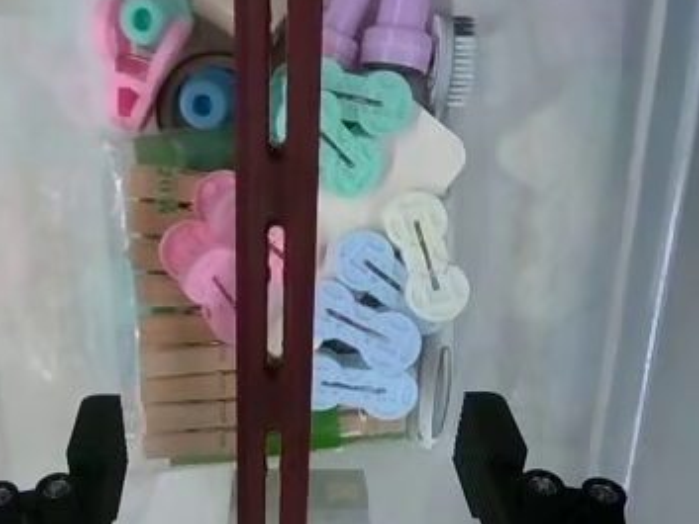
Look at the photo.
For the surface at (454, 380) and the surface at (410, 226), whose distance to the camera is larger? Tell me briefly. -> The surface at (454, 380) is the more distant one.
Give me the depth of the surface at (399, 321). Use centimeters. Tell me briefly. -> I'd estimate 34.5 centimetres.
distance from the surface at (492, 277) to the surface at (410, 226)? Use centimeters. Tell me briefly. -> roughly 6.2 centimetres
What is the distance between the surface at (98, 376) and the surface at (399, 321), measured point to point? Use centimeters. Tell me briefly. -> I'd say 16.5 centimetres.
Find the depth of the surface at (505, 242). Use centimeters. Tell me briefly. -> About 37.4 centimetres.
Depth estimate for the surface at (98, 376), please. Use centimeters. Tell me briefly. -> Close to 39.4 centimetres.
